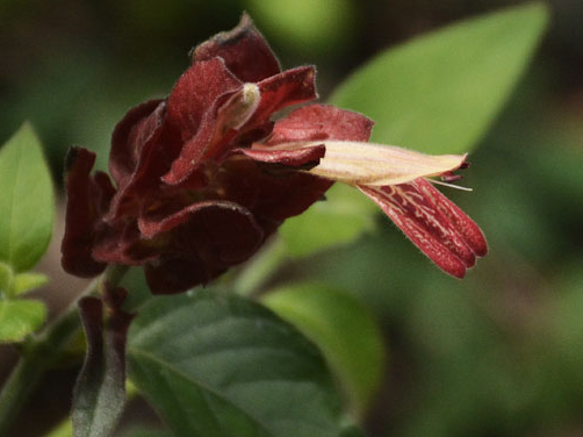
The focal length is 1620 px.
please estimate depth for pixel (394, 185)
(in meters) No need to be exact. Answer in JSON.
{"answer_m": 0.14}
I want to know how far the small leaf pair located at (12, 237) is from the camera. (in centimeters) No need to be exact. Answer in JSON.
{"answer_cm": 16}
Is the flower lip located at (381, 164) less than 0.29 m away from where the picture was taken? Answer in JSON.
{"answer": true}
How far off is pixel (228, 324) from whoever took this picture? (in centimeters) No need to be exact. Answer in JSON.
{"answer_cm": 16}
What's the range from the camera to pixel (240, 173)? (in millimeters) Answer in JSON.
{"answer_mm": 139}
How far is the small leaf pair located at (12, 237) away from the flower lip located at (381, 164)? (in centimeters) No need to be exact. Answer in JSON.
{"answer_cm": 4}
